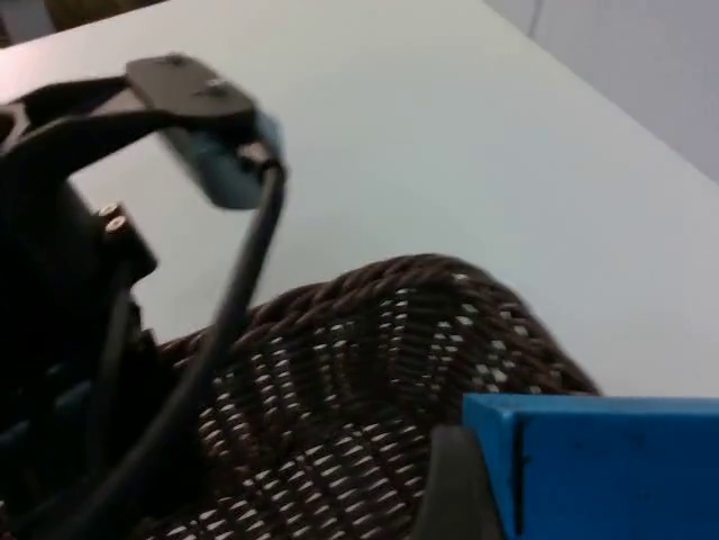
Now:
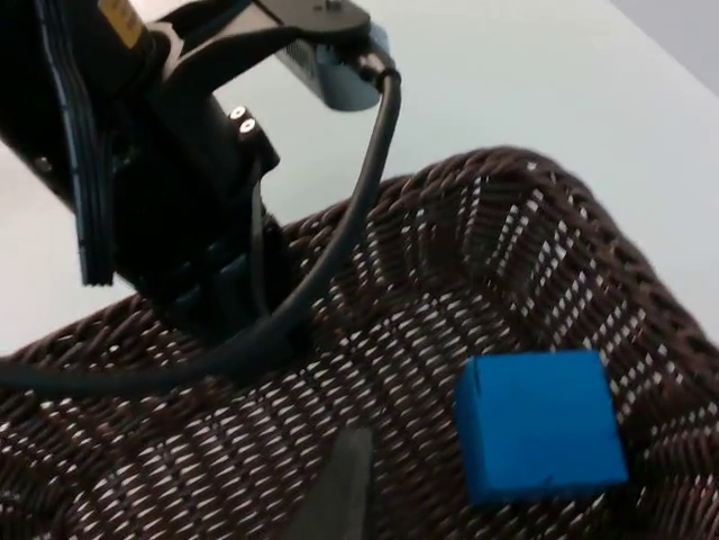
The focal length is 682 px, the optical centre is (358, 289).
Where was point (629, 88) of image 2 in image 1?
[573, 140]
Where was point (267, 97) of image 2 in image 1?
hidden
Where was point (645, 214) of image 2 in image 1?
[598, 268]
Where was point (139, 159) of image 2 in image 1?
out of view
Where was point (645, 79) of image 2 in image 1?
[589, 130]
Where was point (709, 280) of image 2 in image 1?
[669, 335]
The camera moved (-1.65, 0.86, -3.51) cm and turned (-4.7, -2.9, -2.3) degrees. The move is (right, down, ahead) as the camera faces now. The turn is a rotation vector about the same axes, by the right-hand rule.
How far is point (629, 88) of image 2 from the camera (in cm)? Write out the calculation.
Same point in image 1: (573, 140)
Lens distortion: small
Without the rotation = (573, 140) rotated by (4.7, 2.9, 2.3) degrees = (624, 87)
Parallax in x = 624 − 629 = -5 px, too small to triangulate
Depth ≈ 57.5 cm
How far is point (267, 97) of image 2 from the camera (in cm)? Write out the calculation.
Same point in image 1: hidden, so can't triangulate
Depth ≈ 54.7 cm
